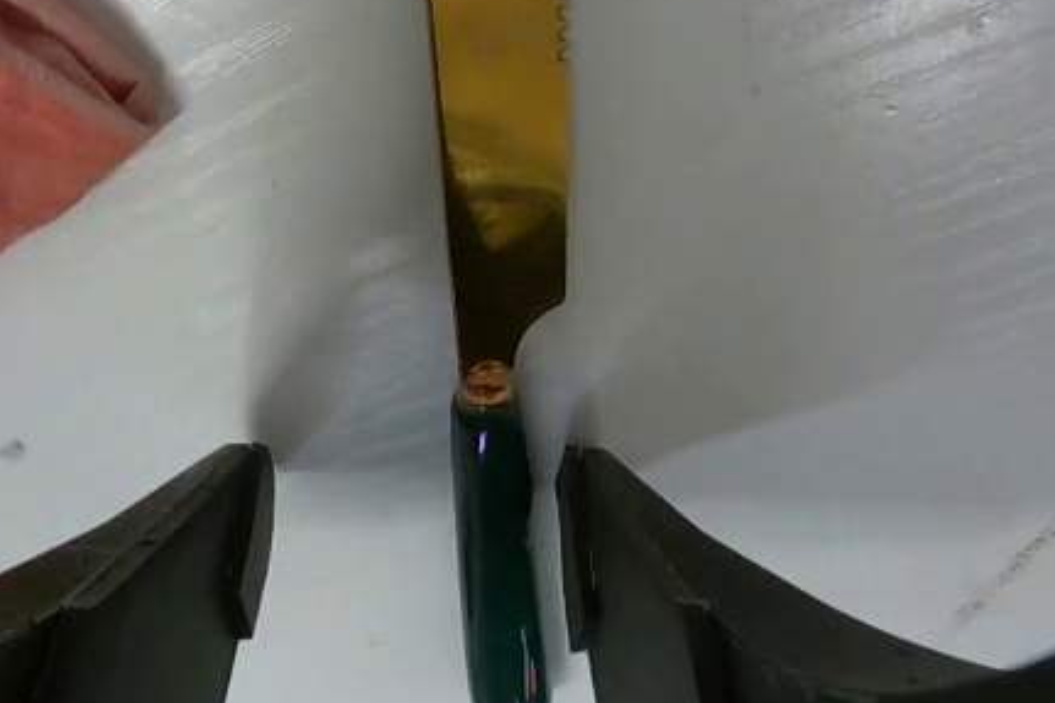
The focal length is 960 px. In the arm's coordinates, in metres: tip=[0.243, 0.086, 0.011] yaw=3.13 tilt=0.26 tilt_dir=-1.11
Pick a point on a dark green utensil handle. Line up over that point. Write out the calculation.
Dark green utensil handle: pixel (507, 672)
Where the gripper would land: (414, 462)
Offset right in the image ≈ 0.016 m
Offset up in the image ≈ -0.037 m
Image right, in the arm's axes = (cos(yaw), sin(yaw)) = (cos(3.13), sin(3.13)) = (-1.000, 0.012)
Image up, in the arm's axes = (-sin(yaw), cos(yaw)) = (-0.012, -1.000)
Move = offset right × image right + offset up × image up = 0.016 × (-1.000, 0.012) + (-0.037) × (-0.012, -1.000) = (-0.016, 0.037) m
Goal = tip + move = (0.243, 0.086) + (-0.016, 0.037) = (0.227, 0.123) m
Distance to move = √((-0.016)² + 0.037²) = 0.040 m
Lined up before moving (within 0.02 m)? 0.040 ≥ 0.02, so no
